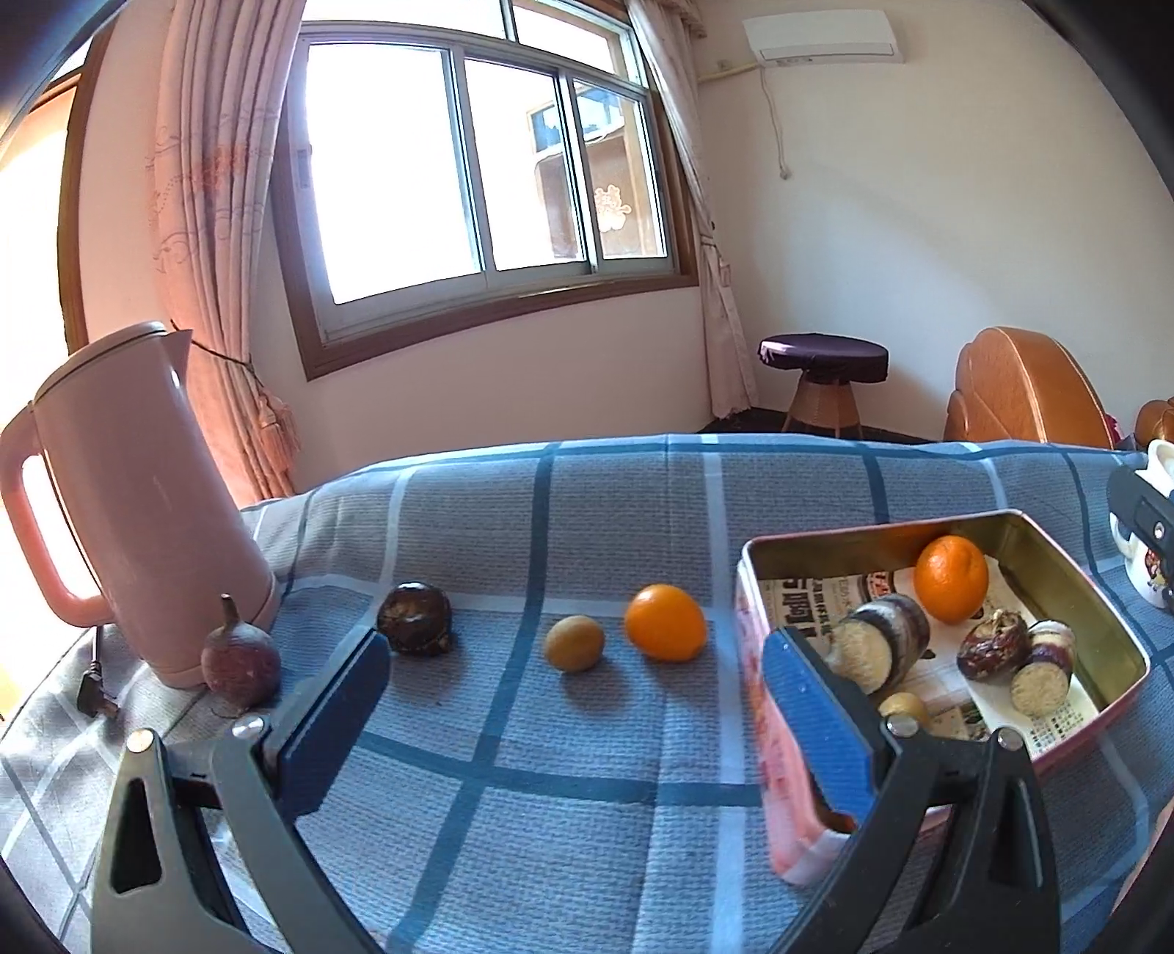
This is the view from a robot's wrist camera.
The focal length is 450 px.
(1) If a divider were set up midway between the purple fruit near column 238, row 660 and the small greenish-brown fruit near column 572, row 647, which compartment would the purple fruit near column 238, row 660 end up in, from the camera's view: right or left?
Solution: left
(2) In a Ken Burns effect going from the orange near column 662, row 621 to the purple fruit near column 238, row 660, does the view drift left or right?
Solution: left
